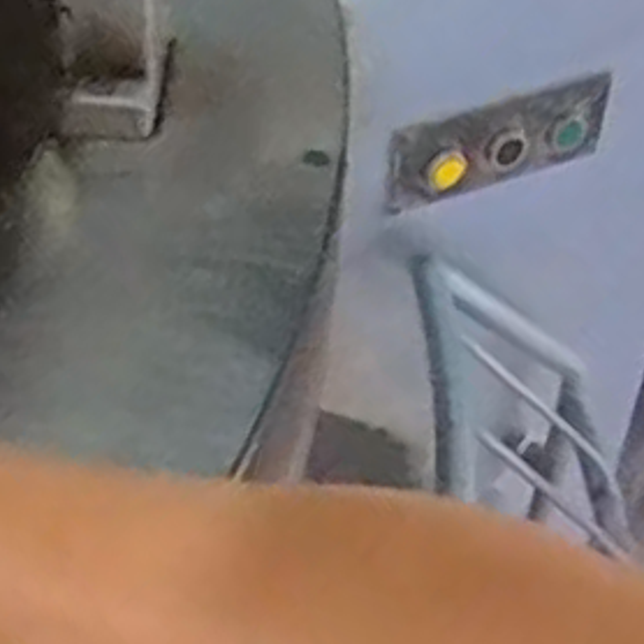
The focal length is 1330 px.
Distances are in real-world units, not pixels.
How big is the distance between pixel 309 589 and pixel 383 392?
2.023 ft

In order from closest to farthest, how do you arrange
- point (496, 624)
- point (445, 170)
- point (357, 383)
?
point (496, 624) < point (445, 170) < point (357, 383)

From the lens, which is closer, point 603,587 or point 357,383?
point 603,587

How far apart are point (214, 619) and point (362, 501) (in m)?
0.047

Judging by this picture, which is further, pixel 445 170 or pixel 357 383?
pixel 357 383

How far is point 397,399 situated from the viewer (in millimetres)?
957

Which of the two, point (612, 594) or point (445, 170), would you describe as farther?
point (445, 170)

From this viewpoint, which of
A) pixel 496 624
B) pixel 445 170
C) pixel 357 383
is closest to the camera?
pixel 496 624

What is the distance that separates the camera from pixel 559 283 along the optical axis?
1032mm

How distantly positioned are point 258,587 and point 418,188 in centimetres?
49.6

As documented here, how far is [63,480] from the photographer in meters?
0.335

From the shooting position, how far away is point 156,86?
555mm

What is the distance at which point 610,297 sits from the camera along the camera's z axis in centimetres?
104.9

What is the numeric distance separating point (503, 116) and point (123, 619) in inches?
21.13

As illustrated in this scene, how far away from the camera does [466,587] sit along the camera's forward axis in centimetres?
34.4

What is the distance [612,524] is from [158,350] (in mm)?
514

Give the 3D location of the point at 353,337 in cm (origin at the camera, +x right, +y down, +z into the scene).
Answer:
(2.2, 1.0, 91.9)

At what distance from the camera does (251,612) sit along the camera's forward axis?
13.31 inches

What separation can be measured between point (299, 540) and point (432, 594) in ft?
0.117

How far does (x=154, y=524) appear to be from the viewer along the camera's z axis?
1.109ft

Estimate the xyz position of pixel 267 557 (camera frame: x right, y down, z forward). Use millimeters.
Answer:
(-13, 58, 341)

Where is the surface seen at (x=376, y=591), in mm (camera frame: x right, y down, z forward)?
(14, 67, 341)

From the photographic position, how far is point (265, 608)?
339 mm
